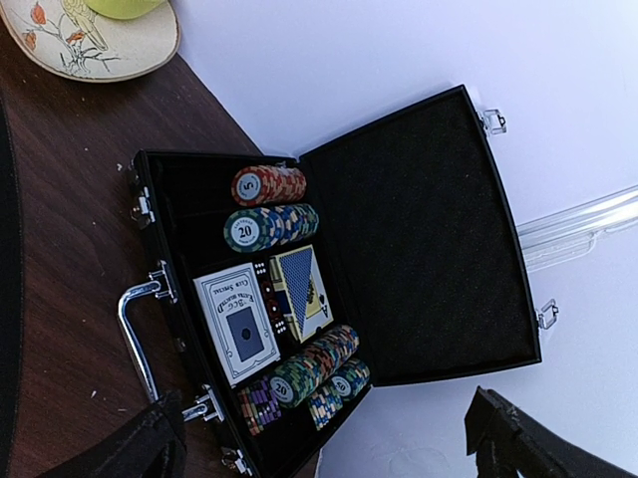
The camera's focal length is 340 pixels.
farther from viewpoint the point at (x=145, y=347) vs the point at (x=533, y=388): the point at (x=533, y=388)
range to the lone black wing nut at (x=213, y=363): not in frame
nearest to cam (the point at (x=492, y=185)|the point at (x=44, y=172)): the point at (x=44, y=172)
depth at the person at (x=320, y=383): not in this picture
